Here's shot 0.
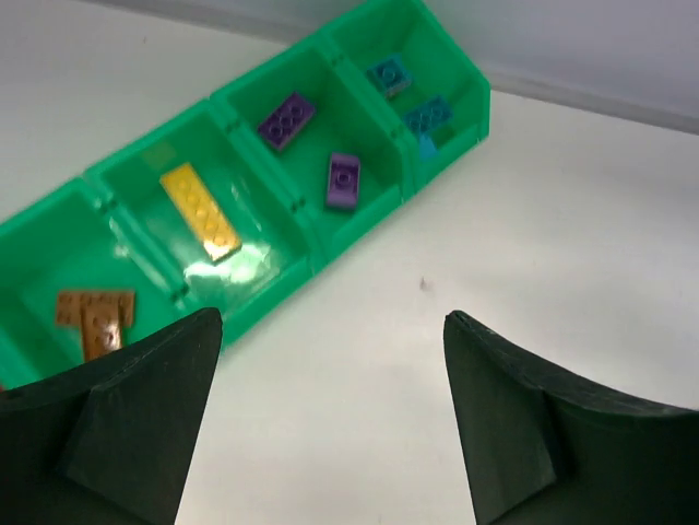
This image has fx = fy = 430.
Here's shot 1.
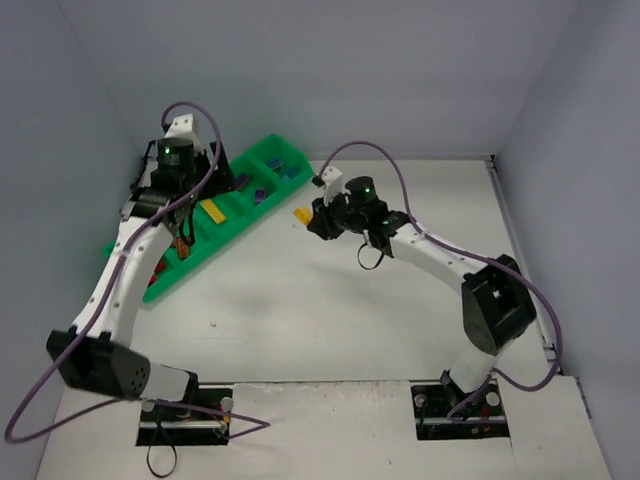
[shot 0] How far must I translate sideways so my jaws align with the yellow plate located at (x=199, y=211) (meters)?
0.137 m to the left
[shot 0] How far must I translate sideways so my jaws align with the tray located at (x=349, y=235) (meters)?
0.009 m to the right
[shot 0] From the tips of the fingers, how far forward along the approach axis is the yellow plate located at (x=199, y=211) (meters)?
0.222 m
